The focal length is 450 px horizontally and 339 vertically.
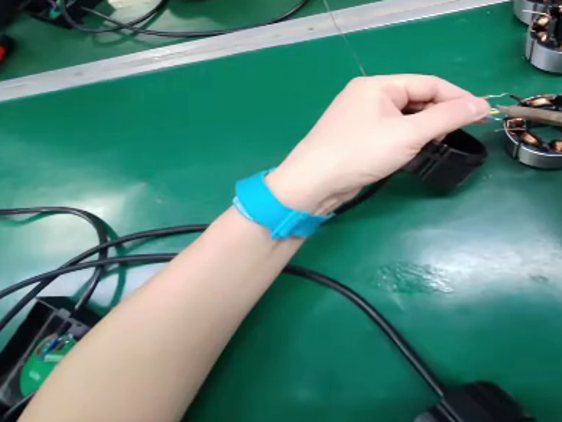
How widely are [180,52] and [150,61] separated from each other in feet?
0.119

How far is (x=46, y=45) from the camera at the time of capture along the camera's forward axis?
56.5cm

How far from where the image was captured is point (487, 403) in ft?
0.793

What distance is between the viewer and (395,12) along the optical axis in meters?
0.366

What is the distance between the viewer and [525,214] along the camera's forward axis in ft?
0.991

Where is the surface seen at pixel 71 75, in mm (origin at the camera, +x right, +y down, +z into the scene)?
(-247, -205, 509)

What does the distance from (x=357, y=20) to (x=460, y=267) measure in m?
0.289

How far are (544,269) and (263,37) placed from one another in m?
0.350

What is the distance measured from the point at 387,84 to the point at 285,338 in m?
0.232

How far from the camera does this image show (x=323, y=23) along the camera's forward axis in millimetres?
394

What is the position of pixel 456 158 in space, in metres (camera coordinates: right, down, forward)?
(0.109, -0.042, 0.276)

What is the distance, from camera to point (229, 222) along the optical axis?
0.872 ft

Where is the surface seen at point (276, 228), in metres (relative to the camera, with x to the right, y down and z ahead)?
(-0.002, 0.010, 0.254)

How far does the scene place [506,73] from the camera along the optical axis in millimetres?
320

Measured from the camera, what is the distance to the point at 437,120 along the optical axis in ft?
0.774

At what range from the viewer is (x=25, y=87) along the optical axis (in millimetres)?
532
